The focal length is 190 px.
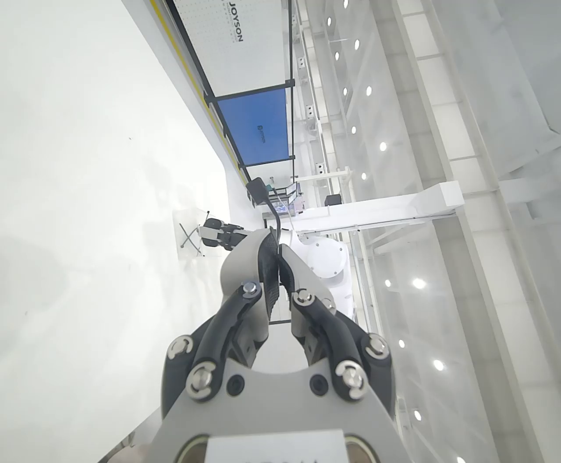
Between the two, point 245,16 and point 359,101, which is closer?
point 245,16

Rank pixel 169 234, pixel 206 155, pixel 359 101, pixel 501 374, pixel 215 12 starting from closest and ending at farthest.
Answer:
1. pixel 169 234
2. pixel 206 155
3. pixel 215 12
4. pixel 501 374
5. pixel 359 101

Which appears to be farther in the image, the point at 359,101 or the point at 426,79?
the point at 359,101

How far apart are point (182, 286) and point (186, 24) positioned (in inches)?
66.43

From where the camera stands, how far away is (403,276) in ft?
9.866

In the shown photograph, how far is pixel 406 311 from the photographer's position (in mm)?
3010

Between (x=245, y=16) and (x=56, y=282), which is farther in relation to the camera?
(x=245, y=16)

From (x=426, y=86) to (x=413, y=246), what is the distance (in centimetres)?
193.4

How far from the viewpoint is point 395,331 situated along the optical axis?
10.741 ft

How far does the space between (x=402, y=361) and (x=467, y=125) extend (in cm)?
338.4

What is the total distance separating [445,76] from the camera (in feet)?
7.144

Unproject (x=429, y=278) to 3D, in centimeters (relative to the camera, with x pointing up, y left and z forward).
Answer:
(-61.0, -204.2, 251.4)

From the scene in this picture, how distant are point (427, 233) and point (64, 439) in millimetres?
3173

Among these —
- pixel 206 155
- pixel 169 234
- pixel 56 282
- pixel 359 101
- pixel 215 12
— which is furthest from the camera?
pixel 359 101

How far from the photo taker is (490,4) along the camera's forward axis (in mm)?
1791

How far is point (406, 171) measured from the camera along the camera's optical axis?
2661 millimetres

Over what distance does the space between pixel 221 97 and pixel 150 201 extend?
5.932ft

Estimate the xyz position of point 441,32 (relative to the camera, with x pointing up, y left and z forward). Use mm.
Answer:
(2281, -1958, 2235)

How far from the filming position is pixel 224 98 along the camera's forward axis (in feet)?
5.642

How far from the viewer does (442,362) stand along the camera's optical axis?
2.416 metres

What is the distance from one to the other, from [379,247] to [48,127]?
4077 millimetres

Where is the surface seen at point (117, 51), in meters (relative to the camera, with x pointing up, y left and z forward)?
(0.240, 0.206, 0.260)

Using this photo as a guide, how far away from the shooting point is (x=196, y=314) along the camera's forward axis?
1.354 ft
